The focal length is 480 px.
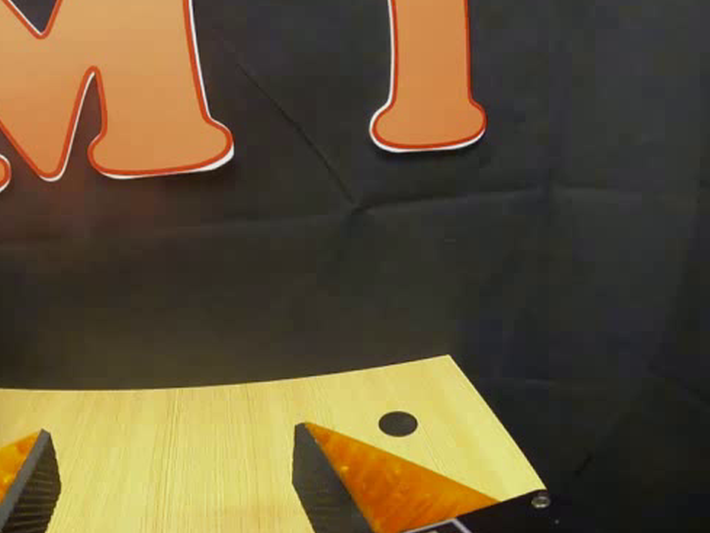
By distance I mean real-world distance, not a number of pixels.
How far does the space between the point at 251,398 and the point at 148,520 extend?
24.2cm

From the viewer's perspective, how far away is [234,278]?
51.7cm

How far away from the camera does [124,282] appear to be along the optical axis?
47.8 centimetres

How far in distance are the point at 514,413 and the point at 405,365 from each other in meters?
0.337

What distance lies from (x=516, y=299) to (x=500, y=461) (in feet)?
0.847

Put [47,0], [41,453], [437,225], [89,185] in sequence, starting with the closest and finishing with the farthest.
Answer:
[41,453] < [47,0] < [89,185] < [437,225]

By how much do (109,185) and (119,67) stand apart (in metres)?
0.138

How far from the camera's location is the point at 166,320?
0.523 meters

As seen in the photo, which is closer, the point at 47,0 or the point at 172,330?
the point at 47,0

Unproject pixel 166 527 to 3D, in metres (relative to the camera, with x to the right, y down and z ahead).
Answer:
(-0.166, 0.325, 0.403)

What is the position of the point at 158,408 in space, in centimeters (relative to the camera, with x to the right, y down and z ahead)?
(-24.9, 22.5, 56.6)

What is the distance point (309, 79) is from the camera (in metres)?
0.427

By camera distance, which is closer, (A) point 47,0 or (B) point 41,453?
(B) point 41,453

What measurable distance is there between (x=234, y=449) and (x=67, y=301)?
0.963 feet

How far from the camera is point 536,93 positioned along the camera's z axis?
519mm

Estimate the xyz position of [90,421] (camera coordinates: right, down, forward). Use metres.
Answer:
(-0.329, 0.246, 0.518)

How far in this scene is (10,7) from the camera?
283mm

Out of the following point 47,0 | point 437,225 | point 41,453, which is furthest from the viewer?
point 437,225

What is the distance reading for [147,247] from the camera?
0.464 metres

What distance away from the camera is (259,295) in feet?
1.774

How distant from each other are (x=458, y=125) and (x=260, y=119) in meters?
0.225

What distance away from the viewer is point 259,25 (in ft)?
1.261
